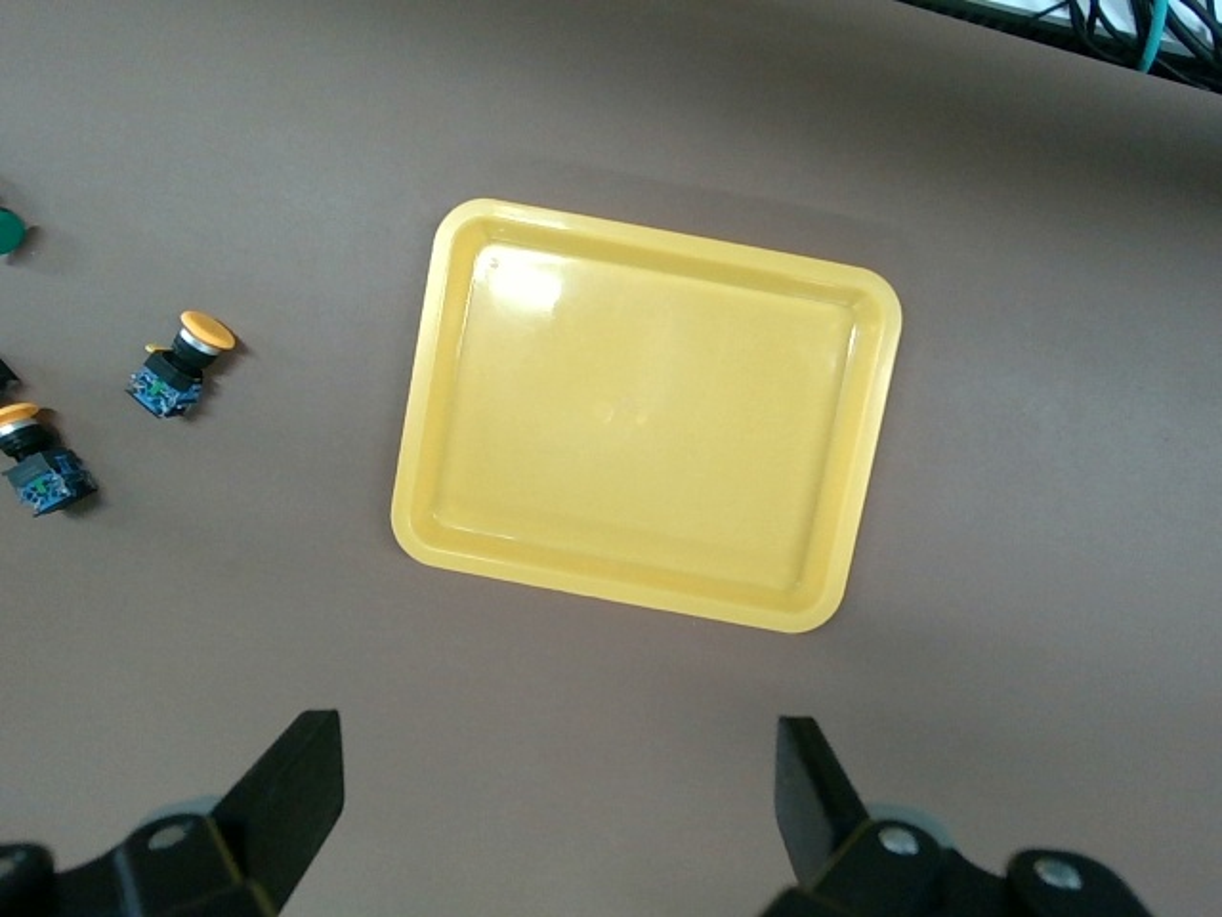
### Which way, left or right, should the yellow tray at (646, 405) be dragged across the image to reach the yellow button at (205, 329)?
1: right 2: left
2

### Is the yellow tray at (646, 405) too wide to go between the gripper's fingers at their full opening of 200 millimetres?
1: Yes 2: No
1

